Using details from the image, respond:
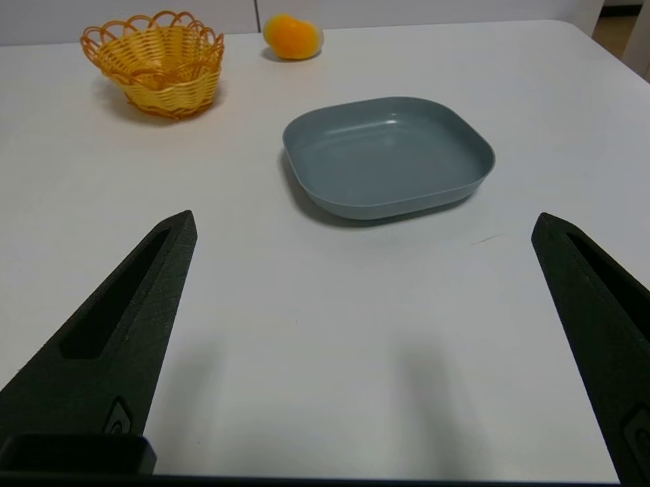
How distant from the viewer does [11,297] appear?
29.4cm

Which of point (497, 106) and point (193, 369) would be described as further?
point (497, 106)

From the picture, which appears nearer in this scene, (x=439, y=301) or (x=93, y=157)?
(x=439, y=301)

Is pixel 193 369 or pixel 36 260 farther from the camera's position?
pixel 36 260

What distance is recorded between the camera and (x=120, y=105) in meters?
0.498

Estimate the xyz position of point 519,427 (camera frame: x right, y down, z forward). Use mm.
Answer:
(98, 93, 220)

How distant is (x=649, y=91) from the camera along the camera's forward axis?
480 millimetres

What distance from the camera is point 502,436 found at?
21.7 centimetres

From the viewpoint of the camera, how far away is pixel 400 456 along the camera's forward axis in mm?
212

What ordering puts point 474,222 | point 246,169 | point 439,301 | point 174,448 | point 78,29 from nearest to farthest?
1. point 174,448
2. point 439,301
3. point 474,222
4. point 246,169
5. point 78,29

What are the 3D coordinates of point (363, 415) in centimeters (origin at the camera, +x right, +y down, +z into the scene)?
(2.0, 8.9, 22.7)

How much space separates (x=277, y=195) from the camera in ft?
1.202

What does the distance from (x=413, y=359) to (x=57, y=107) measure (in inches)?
19.22

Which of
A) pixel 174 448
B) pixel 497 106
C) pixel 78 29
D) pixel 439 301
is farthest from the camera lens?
pixel 78 29

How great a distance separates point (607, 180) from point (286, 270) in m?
0.278

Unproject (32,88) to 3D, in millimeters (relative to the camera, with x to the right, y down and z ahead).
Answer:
(-360, -191, 541)

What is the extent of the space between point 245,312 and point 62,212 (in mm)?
195

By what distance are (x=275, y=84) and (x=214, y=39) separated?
0.276 feet

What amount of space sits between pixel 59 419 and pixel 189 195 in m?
0.316

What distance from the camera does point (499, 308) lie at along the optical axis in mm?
274

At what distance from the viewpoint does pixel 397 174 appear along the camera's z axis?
38.4 centimetres

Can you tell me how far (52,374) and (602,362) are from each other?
110mm

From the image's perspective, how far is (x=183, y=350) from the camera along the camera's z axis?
0.851 ft
